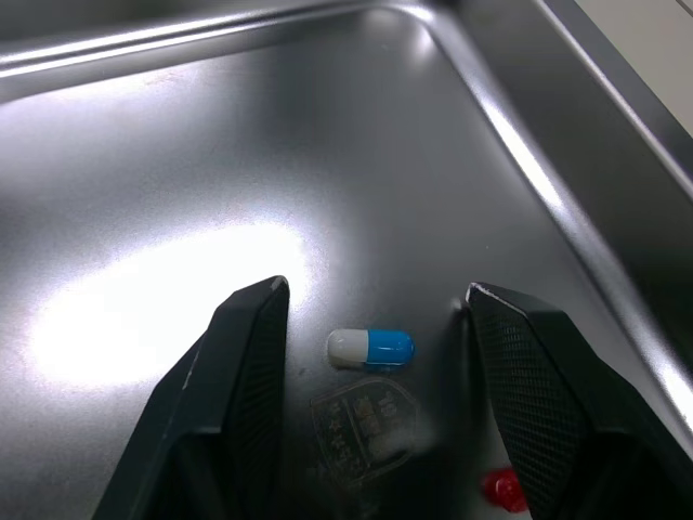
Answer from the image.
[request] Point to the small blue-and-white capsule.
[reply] x=370, y=346
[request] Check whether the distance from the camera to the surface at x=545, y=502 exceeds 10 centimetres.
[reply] No
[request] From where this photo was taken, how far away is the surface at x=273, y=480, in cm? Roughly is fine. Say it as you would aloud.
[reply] Eight centimetres
